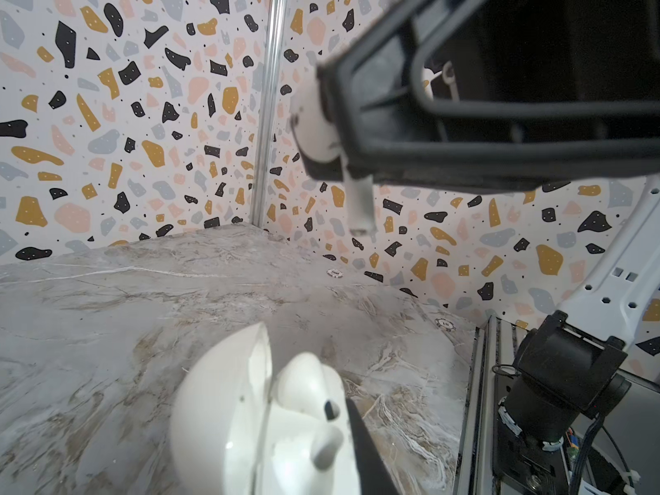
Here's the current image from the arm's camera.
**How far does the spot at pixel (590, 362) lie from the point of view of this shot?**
302 mm.

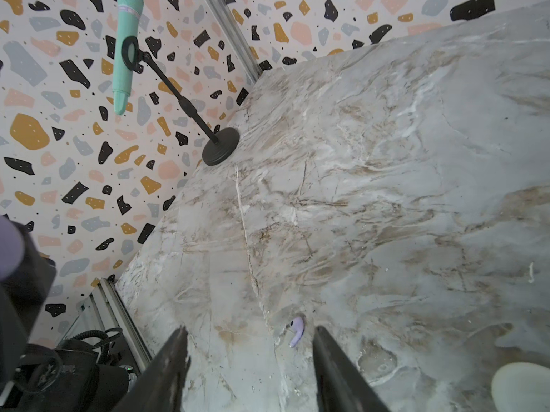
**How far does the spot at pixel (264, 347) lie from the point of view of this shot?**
302 mm.

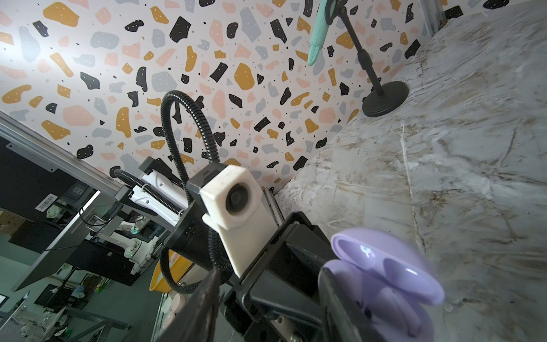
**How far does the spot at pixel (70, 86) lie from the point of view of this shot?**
472 mm.

